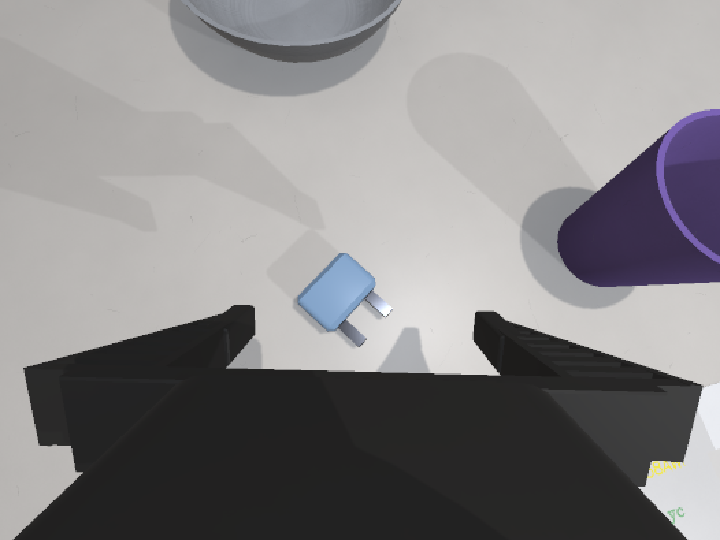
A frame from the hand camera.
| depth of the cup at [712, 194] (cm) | 16.4 |
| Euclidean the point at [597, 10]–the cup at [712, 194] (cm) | 19.0 |
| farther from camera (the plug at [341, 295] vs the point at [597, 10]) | point at [597, 10] |
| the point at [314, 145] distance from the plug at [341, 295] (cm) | 10.7 |
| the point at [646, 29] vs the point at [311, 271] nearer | point at [311, 271] |
